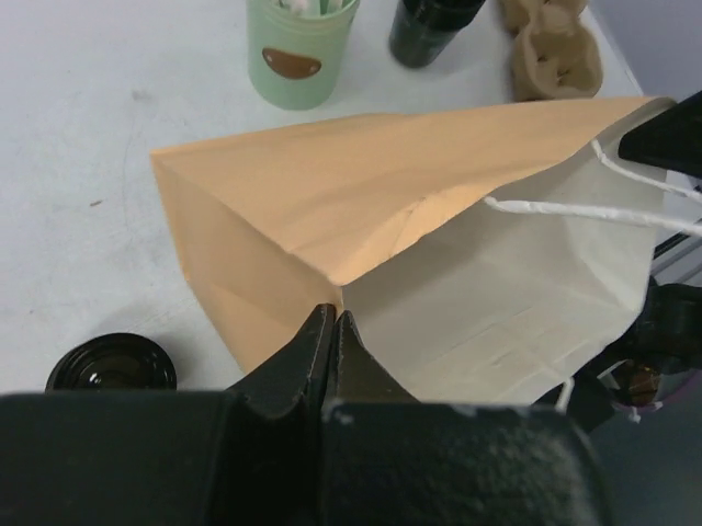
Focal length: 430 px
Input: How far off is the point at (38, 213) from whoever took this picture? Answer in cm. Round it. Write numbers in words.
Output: Forty-three centimetres
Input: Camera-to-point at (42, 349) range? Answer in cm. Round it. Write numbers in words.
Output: Forty-two centimetres
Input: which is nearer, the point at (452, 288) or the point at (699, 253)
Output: The point at (452, 288)
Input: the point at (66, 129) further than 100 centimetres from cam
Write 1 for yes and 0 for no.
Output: 0
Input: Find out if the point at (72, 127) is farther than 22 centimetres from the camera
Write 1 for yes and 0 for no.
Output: 1
